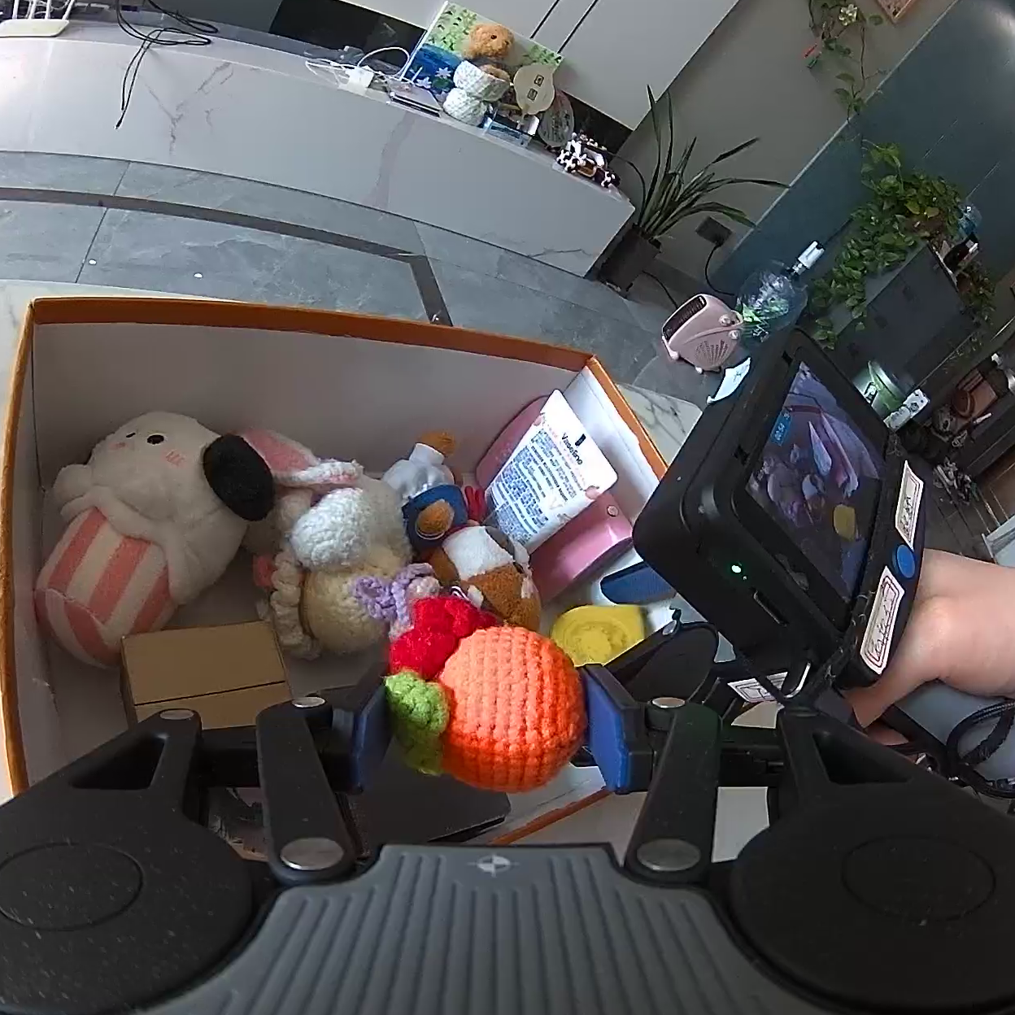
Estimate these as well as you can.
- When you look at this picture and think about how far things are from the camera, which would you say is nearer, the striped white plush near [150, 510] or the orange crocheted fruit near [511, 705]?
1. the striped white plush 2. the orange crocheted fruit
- 2
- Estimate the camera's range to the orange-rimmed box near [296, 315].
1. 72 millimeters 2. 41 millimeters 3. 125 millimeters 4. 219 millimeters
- 4
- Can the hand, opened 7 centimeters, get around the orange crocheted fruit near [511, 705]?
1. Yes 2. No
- 1
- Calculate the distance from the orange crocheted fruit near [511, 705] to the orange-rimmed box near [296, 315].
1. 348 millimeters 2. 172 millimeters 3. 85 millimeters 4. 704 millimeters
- 2
